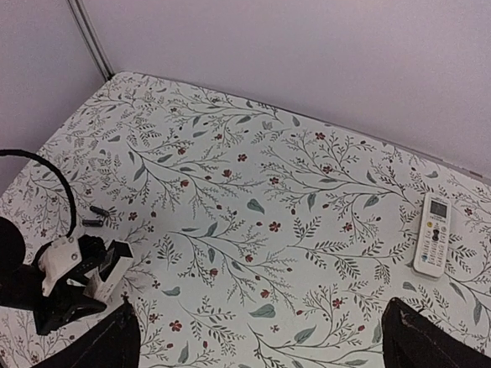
how far is the hand from the floral cloth at (269,219) at the finger tips
[inches] 12.9 inches
How much do the fingers need to go left or right to get in line with the remote at (433,239)? [inches] 9.9 inches right
Would the hand remain short of the remote at (433,239) following a 6 inches forward move along its axis? Return a boolean. true
